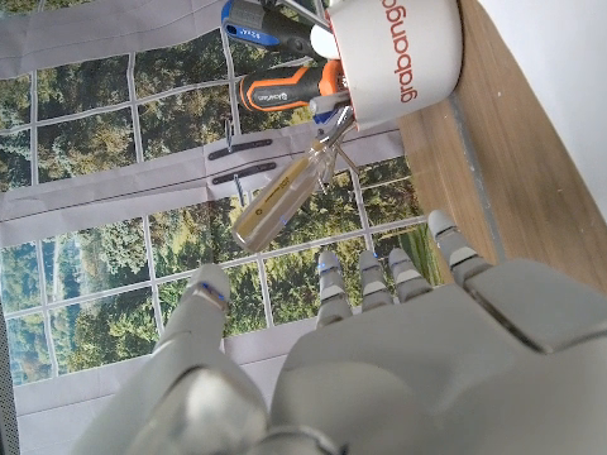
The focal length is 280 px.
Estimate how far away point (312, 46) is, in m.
0.246
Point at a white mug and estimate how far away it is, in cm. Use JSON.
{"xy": [400, 39], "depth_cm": 19.9}
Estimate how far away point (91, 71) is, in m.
0.579
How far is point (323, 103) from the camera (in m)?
0.207
